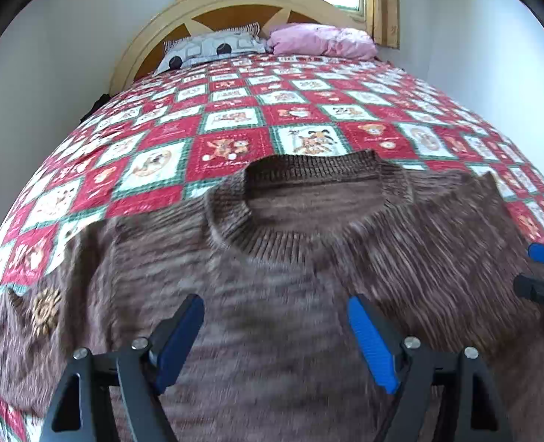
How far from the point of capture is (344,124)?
288mm

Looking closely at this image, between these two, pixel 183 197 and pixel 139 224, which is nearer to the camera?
pixel 139 224

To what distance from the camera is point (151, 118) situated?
0.413 meters

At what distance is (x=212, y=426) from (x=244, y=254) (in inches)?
4.34

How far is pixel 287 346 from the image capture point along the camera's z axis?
0.109 metres

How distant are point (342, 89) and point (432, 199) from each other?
1.254 ft

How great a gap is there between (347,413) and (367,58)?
1.340 metres

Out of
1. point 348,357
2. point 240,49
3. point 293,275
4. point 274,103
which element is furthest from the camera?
point 240,49

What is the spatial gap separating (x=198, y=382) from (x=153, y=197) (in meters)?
0.172

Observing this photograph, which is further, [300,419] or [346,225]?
[346,225]

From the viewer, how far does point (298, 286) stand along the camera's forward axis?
0.133 meters

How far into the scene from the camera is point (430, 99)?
475 millimetres

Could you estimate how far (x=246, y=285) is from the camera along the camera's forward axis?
0.135m

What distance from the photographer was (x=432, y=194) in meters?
0.181

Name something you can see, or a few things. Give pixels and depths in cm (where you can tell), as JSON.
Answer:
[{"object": "brown knitted sweater", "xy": [281, 251], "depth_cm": 15.1}, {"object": "grey patterned pillow", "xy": [214, 50], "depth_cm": 91.9}, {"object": "pink pillow", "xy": [322, 41]}, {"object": "cream headboard", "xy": [192, 17]}]

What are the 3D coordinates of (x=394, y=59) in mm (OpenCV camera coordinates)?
(951, -1299, 1256)

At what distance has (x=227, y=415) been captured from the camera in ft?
0.272

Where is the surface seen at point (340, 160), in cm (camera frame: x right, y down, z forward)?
(6.8, -6.2, 21.6)
